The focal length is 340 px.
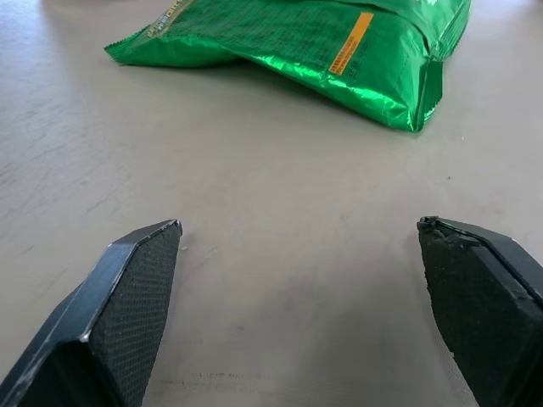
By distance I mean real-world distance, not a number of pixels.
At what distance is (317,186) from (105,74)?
0.145 m

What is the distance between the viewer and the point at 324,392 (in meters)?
0.082

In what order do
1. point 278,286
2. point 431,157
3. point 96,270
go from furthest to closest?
1. point 431,157
2. point 278,286
3. point 96,270

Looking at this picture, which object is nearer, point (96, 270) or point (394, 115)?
point (96, 270)

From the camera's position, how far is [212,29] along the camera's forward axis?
180mm

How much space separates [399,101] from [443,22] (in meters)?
0.074

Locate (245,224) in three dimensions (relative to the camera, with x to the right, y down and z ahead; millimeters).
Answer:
(-8, 8, 120)

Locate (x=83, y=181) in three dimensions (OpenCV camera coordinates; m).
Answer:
(-0.074, -0.009, 0.134)

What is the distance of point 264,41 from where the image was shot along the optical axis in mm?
166

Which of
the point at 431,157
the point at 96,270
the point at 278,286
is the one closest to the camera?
the point at 96,270

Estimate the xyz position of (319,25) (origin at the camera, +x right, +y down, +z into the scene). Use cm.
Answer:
(2.7, -9.0, 16.9)

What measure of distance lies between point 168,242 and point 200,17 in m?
0.156

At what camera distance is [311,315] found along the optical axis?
0.096 m

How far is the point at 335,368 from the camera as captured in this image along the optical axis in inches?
3.37

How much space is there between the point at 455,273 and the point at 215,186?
0.088m

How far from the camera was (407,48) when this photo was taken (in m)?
0.160

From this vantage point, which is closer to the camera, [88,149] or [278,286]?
[278,286]

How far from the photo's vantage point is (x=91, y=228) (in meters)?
0.118

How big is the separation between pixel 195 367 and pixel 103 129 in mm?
120

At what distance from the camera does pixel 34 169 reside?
0.139 metres

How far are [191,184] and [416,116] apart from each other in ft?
0.350

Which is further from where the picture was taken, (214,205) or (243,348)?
(214,205)

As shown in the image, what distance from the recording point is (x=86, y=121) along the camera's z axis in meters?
0.162
